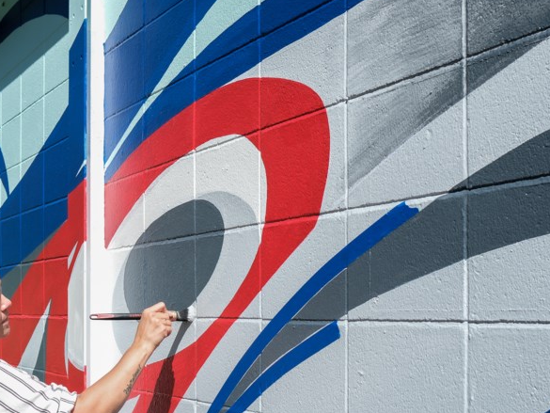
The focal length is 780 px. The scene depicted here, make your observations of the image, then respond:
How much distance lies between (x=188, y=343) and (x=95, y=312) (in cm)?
75

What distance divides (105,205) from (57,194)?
1.87 feet

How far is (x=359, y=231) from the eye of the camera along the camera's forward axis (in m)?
2.11

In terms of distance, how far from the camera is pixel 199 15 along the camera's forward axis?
2.88 metres

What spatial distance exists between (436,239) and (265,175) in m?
0.74

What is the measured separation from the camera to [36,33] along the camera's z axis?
444 centimetres

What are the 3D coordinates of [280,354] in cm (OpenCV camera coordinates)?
(2, 45, 236)

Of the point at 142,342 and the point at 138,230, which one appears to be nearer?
the point at 142,342

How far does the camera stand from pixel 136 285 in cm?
320

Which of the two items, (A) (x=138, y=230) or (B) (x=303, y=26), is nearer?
(B) (x=303, y=26)

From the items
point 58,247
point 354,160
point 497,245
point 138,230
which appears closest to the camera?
point 497,245

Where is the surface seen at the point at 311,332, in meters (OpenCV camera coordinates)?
(0.10, 0.36, 2.24)

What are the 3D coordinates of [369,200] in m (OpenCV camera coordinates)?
(0.25, -0.01, 2.09)

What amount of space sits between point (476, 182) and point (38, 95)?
3092 mm

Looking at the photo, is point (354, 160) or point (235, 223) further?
point (235, 223)

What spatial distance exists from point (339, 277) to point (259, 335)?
1.37ft

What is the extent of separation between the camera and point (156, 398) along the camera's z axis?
299 cm

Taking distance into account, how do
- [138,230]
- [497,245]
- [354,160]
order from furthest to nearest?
[138,230], [354,160], [497,245]

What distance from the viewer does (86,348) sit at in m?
3.38

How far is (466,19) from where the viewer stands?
1.89m

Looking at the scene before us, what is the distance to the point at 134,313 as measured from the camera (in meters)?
3.18

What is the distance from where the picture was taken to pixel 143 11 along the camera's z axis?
10.7 ft

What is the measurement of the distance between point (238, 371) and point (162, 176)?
90cm
